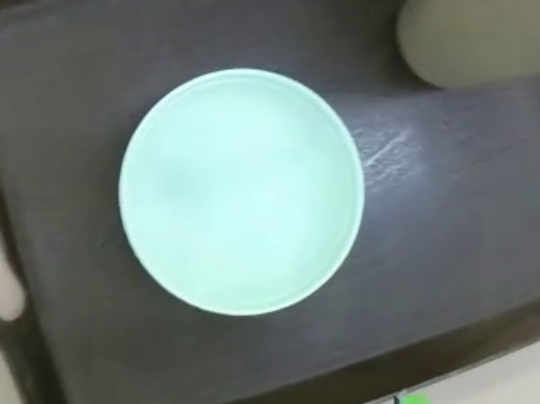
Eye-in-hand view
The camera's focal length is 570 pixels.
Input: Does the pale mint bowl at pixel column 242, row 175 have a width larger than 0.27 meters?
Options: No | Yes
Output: No
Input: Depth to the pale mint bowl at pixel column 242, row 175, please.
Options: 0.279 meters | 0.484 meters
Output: 0.279 meters
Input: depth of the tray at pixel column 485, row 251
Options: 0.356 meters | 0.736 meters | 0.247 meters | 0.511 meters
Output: 0.356 meters
